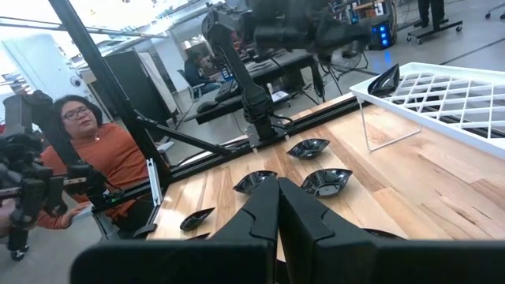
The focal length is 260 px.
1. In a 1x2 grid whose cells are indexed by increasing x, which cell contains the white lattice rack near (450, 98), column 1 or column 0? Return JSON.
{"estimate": "column 1"}
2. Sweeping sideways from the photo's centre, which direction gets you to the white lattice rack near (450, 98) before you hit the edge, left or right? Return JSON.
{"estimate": "right"}
